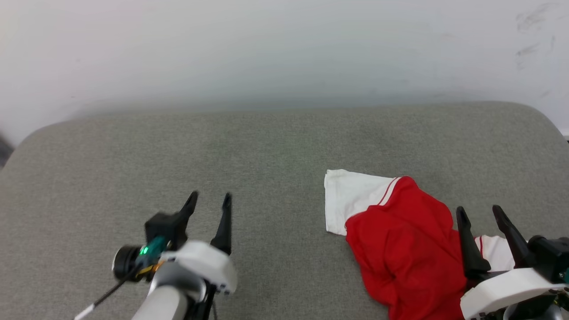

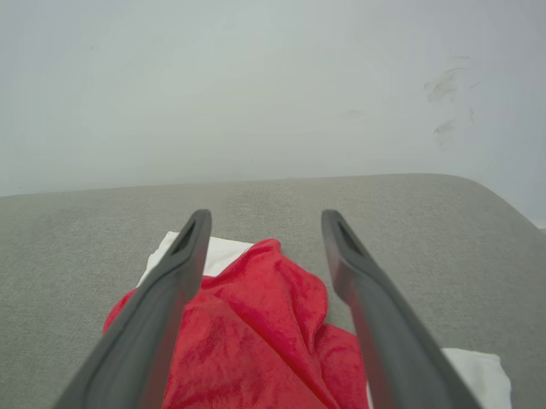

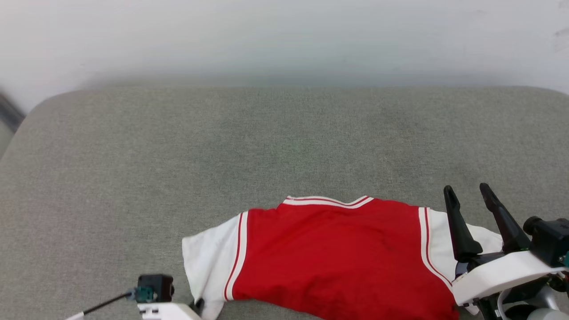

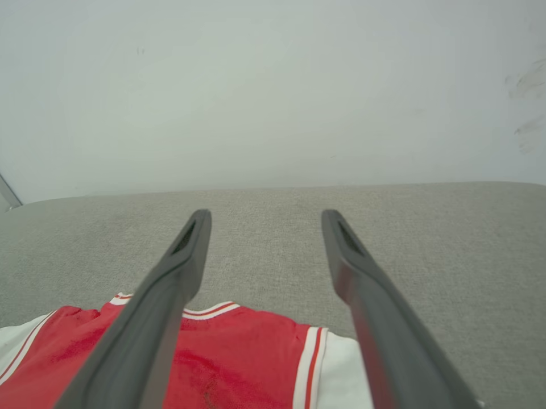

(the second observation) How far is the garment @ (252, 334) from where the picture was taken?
Roughly 19.9 cm from the viewpoint.
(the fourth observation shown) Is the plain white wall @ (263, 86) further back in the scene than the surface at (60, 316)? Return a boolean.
True
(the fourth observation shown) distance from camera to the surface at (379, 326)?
The depth is 6.8 cm.
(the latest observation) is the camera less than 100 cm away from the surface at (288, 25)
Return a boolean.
True
